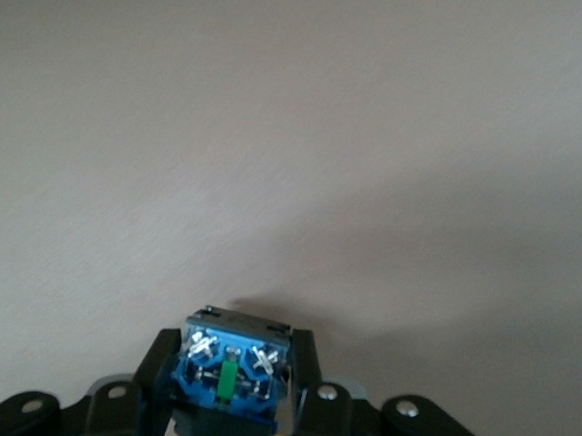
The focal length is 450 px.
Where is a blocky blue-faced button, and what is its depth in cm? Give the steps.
Location: (232, 368)
Endpoints: (180, 350), (283, 375)
Apparent size = √((283 - 180)² + (375 - 350)²) = 106 px
Real size ≈ 3.3 cm
Depth = focal length × real size / apparent size = 450 × 3.3 / 106 = 14.0 cm
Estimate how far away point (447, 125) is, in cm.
17.6
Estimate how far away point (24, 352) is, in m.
0.193
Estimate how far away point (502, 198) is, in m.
0.171
